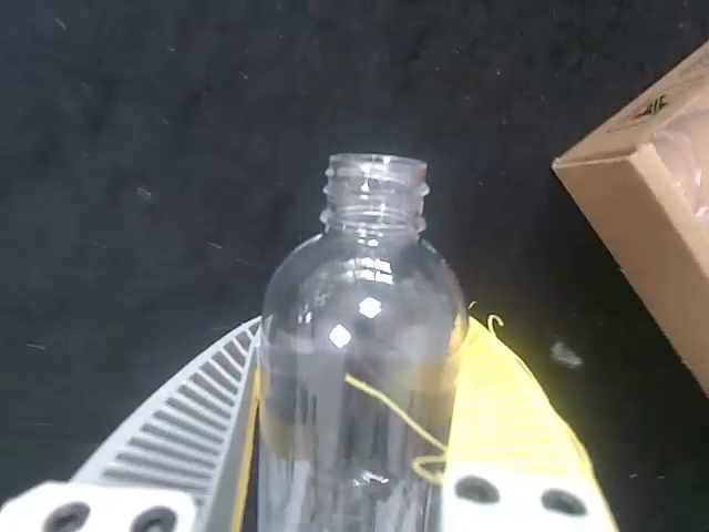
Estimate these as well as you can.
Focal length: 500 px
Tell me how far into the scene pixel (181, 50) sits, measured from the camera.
Approximately 0.186 m.
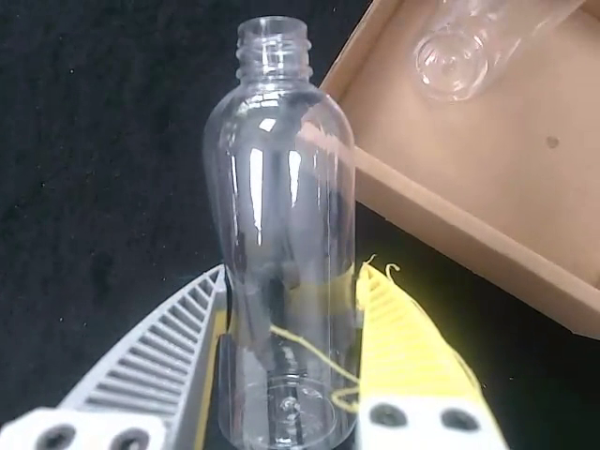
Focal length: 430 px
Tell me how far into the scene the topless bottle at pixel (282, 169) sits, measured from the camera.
Approximately 0.110 m.
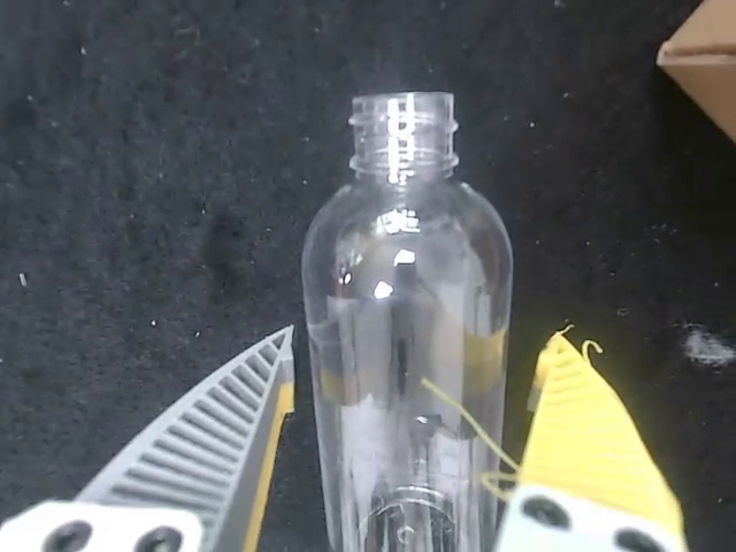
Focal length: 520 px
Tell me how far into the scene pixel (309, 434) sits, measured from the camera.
Approximately 0.146 m.
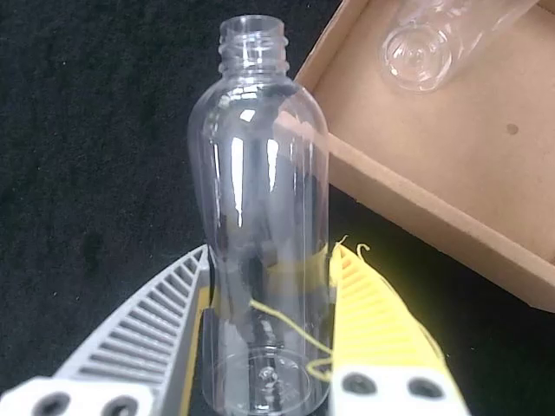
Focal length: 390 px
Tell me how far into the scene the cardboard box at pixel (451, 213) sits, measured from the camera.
Approximately 0.148 m.
